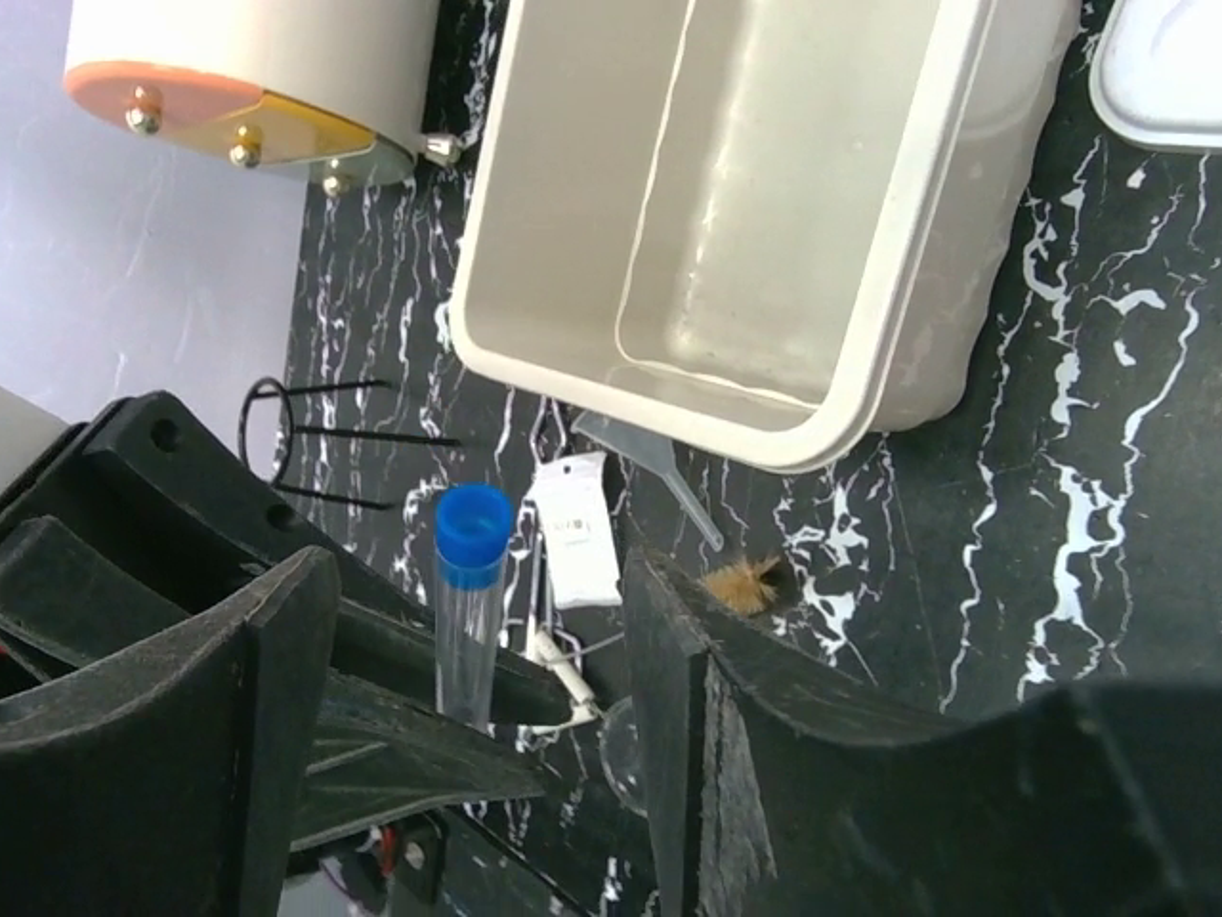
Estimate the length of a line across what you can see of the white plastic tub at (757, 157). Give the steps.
True size ≈ 23.0 cm
Opposite edges: (484, 142), (1003, 252)
Size in pixels = √((1003 − 484)² + (252 − 142)²) = 531 px
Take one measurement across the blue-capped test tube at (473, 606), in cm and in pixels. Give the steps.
True size ≈ 1.3 cm
Opposite edges: (435, 603), (503, 609)
Size in pixels = √((503 − 435)² + (609 − 603)²) = 68 px
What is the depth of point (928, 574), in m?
0.37
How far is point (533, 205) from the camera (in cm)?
40.3
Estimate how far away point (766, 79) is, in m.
0.44
